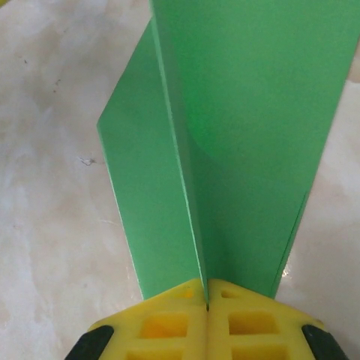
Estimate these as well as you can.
Q: Does the hand's line of travel pass the paper seen at (249, 135) at a distance of 0.02 m or less?
A: no
Q: how far ahead along the gripper direction is the paper seen at (249, 135)
Tell me briefly.
A: Around 0.039 m to go.
